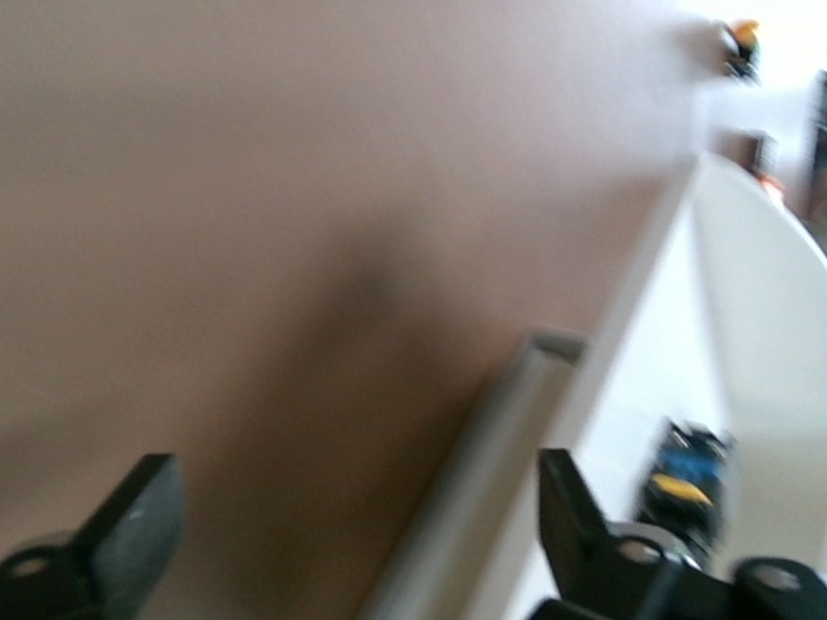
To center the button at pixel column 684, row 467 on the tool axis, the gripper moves 14.8 cm right and 7.1 cm down.
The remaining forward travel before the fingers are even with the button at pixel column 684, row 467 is 14.8 cm.
